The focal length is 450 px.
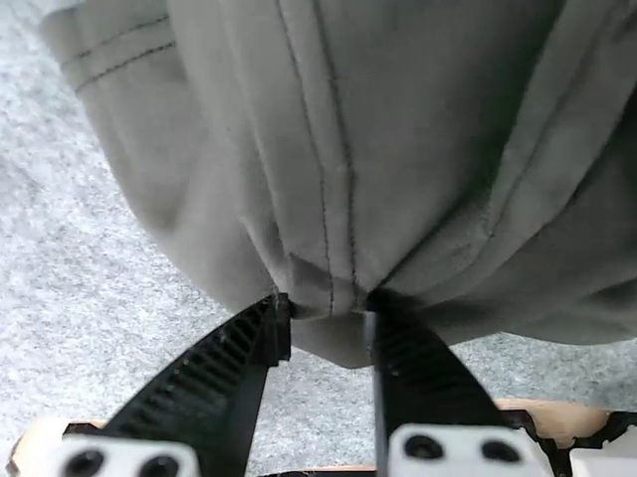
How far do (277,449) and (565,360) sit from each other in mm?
153

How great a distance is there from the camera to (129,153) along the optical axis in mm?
147

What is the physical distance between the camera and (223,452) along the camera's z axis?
0.266 ft

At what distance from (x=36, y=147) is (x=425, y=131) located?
0.433 ft

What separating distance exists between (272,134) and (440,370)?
68 millimetres

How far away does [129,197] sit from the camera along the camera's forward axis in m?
0.15

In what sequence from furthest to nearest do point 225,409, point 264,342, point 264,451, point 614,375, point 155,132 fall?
point 264,451 > point 614,375 > point 155,132 > point 264,342 > point 225,409

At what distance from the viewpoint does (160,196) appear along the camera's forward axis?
15.1cm

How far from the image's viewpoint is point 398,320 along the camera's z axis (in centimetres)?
11.4

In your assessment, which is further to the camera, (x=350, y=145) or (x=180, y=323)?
(x=180, y=323)

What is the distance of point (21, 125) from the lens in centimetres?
15.5

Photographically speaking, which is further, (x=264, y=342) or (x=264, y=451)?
(x=264, y=451)

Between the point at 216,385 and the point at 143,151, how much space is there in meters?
0.09

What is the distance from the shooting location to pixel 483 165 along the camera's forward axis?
0.12 metres

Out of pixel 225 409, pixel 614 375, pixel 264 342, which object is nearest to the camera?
pixel 225 409

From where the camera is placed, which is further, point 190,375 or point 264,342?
point 264,342

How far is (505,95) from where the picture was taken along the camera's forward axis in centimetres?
11.4

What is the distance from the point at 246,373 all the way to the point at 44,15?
121 millimetres

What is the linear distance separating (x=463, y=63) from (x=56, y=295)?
0.18 meters

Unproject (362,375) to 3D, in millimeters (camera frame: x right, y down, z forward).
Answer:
(26, 66, 211)

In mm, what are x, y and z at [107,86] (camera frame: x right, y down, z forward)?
(-60, -44, 138)

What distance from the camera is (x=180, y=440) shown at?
3.14 inches

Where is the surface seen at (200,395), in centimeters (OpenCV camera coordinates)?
(-2.1, 3.2, 9.1)
